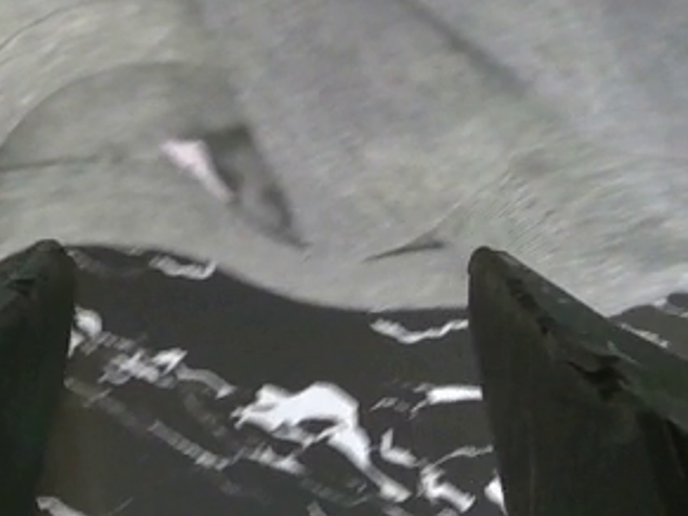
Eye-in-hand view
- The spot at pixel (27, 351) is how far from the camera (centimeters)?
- The camera is 12.0 cm from the spot at pixel (27, 351).
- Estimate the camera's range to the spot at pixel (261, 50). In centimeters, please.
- Around 21.8 cm.
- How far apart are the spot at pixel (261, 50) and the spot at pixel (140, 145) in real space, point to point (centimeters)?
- Just about 4.7 cm.
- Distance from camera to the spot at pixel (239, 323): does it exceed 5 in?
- Yep.
